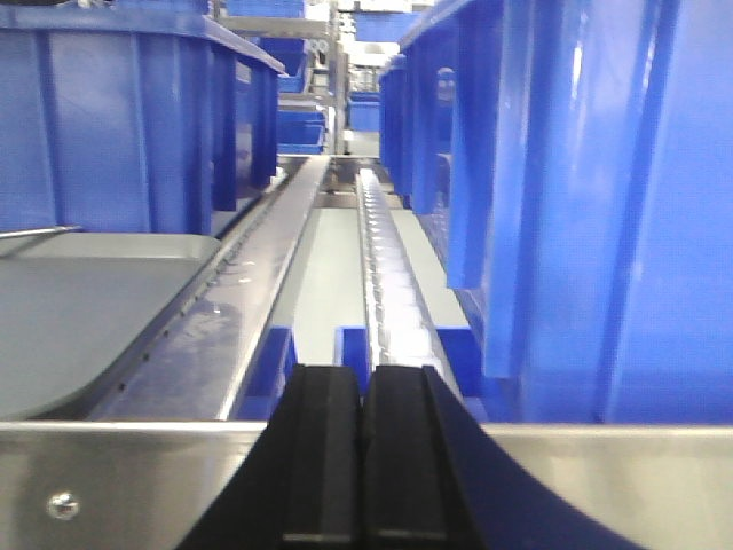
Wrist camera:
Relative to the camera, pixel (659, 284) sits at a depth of 7.7 in.
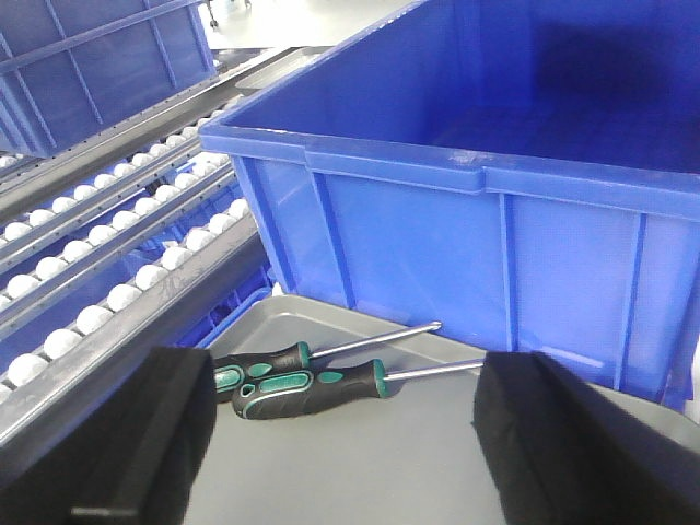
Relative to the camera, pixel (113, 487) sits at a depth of 2.8 in.
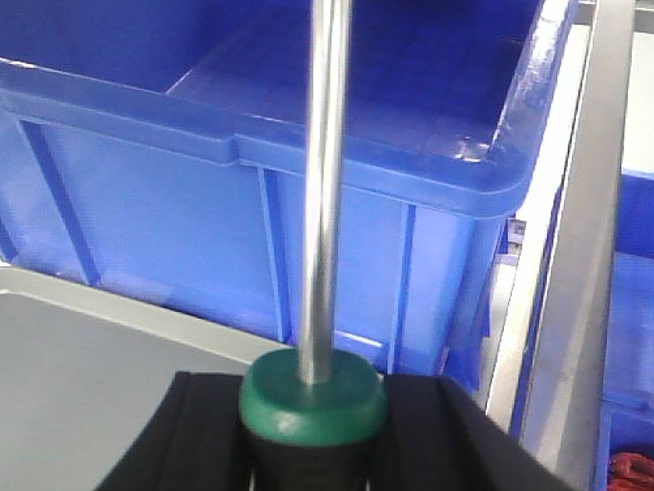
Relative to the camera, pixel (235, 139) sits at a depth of 10.7 in.
